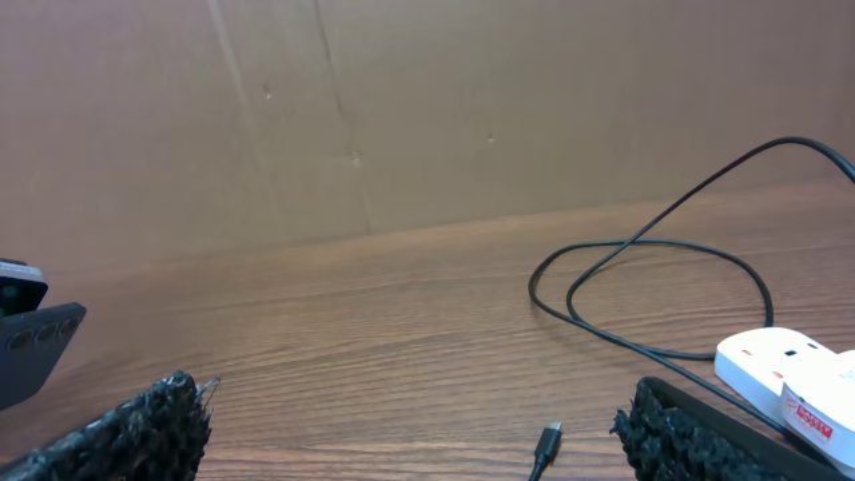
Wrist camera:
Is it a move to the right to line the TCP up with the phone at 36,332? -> No.
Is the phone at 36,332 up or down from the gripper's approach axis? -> Move the gripper down.
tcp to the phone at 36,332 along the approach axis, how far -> About 14.3 cm along the axis.
